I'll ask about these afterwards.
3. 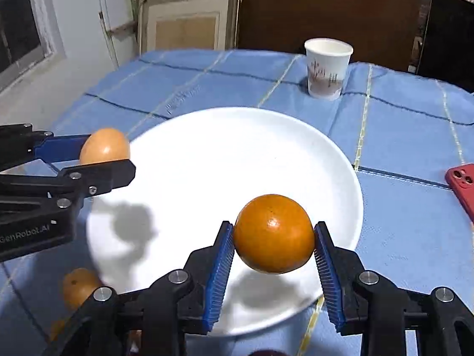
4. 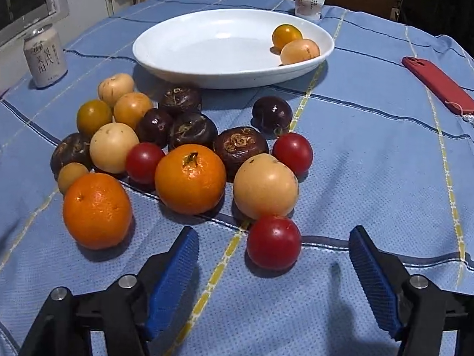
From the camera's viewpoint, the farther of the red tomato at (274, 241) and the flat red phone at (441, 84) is the flat red phone.
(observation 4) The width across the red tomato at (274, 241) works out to one inch.
